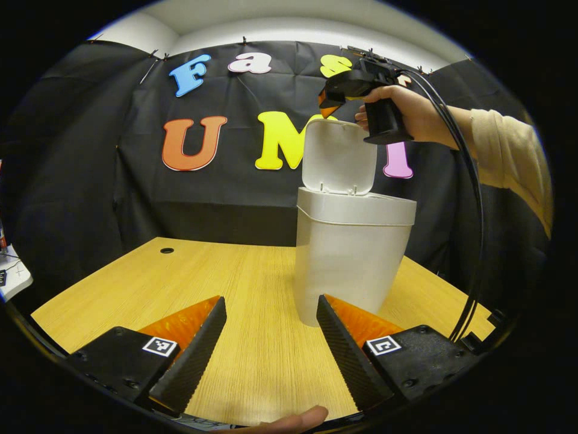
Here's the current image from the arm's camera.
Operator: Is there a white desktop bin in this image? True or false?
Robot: True.
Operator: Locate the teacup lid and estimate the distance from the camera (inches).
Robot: Not in this picture.
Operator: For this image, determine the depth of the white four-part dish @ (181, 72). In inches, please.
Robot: No white four-part dish in this image.
